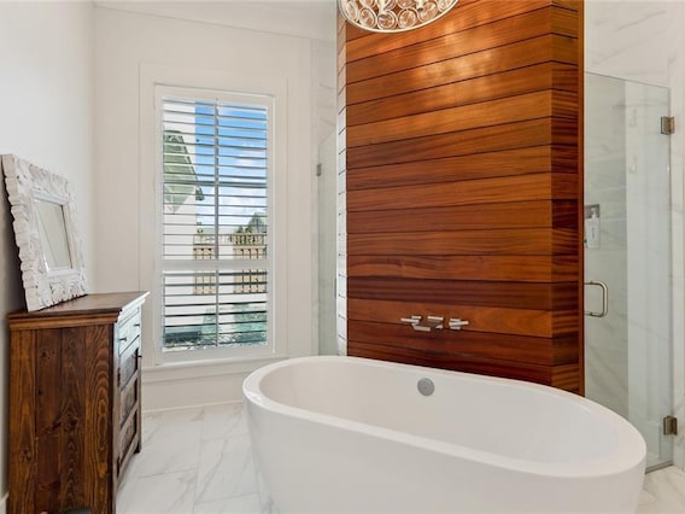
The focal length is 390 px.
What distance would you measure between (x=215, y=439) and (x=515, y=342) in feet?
6.05

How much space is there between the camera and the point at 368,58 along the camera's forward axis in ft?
7.07

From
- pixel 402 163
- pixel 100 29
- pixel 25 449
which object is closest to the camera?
pixel 25 449

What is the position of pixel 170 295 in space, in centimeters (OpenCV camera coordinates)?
(-127, 28, 284)

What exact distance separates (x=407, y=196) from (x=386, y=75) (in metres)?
0.66

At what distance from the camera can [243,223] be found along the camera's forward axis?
303cm

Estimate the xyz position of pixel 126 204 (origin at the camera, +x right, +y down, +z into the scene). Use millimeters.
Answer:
(-1549, -375, 2752)

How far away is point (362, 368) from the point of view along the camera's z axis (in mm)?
1943

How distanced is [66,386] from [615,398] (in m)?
2.66

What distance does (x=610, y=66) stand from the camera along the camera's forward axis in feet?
7.74

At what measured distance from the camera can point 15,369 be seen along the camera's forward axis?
152 centimetres

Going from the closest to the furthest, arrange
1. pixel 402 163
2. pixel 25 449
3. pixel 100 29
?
pixel 25 449, pixel 402 163, pixel 100 29

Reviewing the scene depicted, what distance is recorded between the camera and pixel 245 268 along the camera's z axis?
3.04 meters

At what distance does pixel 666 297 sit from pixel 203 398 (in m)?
3.00

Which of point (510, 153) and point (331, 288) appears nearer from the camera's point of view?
point (510, 153)

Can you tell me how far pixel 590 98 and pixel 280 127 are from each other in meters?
2.06

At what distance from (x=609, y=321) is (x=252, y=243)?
2362 millimetres

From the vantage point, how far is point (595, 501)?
1.02 metres

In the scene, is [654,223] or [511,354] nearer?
[511,354]

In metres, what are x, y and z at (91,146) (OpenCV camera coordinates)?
(-1.71, -0.75, 2.62)

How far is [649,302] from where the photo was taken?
7.13 feet

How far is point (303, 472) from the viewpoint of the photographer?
4.33ft

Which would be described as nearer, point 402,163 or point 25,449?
point 25,449
